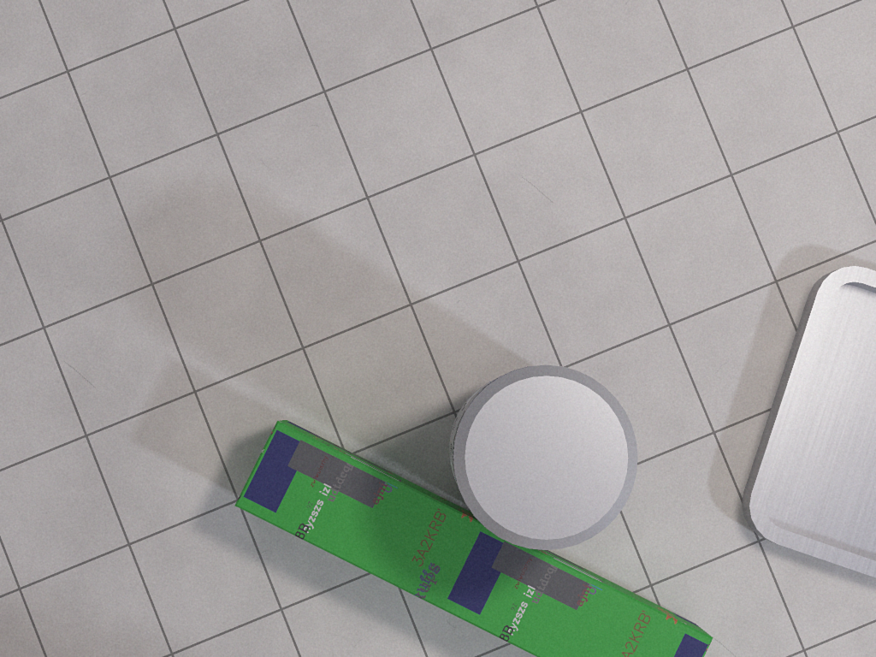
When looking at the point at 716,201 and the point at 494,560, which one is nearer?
the point at 494,560

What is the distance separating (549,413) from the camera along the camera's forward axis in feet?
1.778

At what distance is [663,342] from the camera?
666 millimetres

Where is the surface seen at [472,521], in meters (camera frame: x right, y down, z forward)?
(0.014, 0.078, 0.618)

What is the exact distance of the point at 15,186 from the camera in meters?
0.668

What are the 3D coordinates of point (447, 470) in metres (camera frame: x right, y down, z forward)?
(0.004, 0.062, 0.662)

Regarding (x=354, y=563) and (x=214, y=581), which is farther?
(x=214, y=581)

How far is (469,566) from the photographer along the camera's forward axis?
2.023 ft

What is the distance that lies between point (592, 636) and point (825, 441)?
13.8cm

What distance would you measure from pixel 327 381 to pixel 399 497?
0.072m

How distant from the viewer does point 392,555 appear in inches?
24.28

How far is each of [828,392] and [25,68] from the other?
14.92 inches

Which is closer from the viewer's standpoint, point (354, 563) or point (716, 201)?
point (354, 563)

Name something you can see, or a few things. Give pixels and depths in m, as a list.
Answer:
- can (543, 457): 0.541 m

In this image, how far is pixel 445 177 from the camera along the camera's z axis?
0.669 meters

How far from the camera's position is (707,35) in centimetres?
67.3

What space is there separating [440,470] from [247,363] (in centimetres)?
9.6

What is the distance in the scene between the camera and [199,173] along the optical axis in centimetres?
66.9
